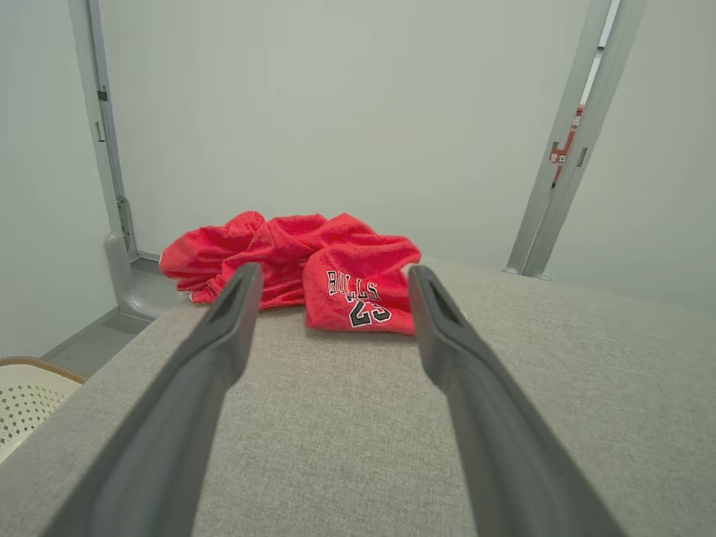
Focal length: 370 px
| the spot at pixel (x=407, y=107) z distance from camera (millimeters) | 708 |
| the spot at pixel (x=115, y=142) range from camera (millimeters) | 856 |
| deeper of the spot at pixel (x=570, y=37) and the spot at pixel (x=38, y=37) | spot at pixel (x=570, y=37) |
| depth to the spot at pixel (x=647, y=485) (millimeters) | 243 |
| the spot at pixel (x=328, y=377) depth (from camera) (millimeters) | 290 |
